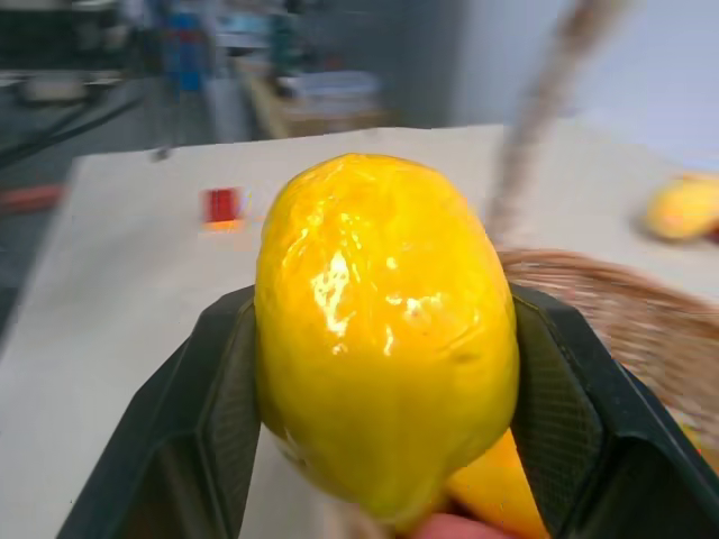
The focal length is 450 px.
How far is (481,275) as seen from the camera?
75 mm

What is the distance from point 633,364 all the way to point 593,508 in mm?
231

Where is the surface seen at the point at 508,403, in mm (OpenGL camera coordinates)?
(26, -23, -75)

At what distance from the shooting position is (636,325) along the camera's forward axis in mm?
244

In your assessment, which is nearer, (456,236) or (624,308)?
(456,236)

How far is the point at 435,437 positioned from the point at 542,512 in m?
0.02

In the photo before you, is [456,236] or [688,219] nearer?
[456,236]

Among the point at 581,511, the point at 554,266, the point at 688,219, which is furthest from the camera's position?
the point at 688,219

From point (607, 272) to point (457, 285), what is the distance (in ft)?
0.66

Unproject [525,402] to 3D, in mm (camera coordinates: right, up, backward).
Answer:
(30, -24, -78)

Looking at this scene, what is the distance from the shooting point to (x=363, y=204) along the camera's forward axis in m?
0.08

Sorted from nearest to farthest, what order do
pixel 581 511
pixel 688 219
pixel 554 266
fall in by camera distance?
1. pixel 581 511
2. pixel 554 266
3. pixel 688 219

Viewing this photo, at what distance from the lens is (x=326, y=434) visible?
2.79 inches

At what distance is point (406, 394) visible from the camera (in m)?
0.07

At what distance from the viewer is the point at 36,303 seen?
0.36m

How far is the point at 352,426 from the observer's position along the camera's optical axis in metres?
0.07

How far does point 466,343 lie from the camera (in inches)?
2.72

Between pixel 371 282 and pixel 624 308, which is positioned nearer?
pixel 371 282

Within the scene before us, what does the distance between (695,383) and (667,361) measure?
0.02 m

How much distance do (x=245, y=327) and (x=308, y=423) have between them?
0.062 feet

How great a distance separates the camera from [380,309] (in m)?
0.07

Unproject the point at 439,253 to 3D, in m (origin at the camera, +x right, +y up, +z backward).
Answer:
(0.015, 0.003, -0.074)
